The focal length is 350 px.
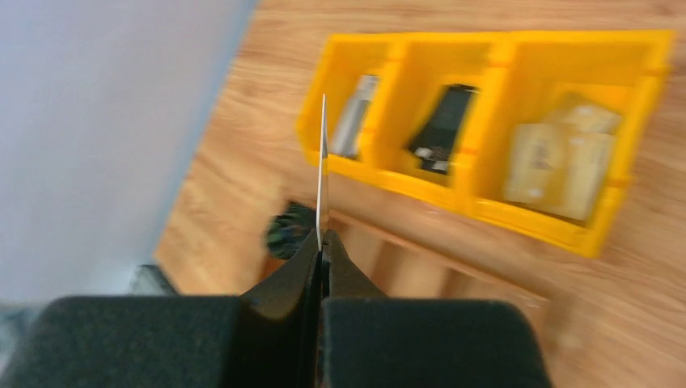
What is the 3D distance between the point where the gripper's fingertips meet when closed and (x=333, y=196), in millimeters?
364

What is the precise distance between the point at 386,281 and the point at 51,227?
25.81 inches

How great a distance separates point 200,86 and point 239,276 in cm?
43.7

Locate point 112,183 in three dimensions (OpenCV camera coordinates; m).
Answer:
(-0.467, -0.017, 0.711)

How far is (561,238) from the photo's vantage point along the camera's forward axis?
0.303 metres

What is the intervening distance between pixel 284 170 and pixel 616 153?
1.464 ft

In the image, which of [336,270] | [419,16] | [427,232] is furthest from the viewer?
[419,16]

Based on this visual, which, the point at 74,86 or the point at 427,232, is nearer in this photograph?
the point at 427,232

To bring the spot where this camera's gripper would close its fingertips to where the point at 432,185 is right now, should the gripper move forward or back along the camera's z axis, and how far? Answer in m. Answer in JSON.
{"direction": "forward", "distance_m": 0.228}

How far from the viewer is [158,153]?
753mm

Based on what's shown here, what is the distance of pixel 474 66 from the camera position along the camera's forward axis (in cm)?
39.2

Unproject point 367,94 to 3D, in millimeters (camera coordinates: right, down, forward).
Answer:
(40, -138, 494)

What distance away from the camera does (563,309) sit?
12.60 inches

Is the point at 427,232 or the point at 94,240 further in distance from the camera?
the point at 94,240

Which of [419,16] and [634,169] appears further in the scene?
[419,16]

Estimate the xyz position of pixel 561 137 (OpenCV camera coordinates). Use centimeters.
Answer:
(22.1, -5.4, 34.4)

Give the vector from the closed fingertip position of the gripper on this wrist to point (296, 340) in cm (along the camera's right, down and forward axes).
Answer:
(-0.1, 0.5, -9.3)

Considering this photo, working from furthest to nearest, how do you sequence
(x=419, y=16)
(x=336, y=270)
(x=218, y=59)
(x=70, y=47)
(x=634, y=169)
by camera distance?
(x=218, y=59)
(x=70, y=47)
(x=419, y=16)
(x=634, y=169)
(x=336, y=270)

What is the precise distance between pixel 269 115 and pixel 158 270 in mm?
462

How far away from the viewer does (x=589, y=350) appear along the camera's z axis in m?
0.303

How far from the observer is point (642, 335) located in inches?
11.23

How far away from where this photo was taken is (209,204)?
27.62 inches

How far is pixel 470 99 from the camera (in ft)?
1.334

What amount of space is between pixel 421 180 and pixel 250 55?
522 mm

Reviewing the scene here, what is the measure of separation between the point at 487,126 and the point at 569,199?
104 mm

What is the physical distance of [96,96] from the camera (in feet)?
2.103

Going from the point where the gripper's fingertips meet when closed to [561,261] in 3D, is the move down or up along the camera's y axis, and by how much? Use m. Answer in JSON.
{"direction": "down", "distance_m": 0.047}
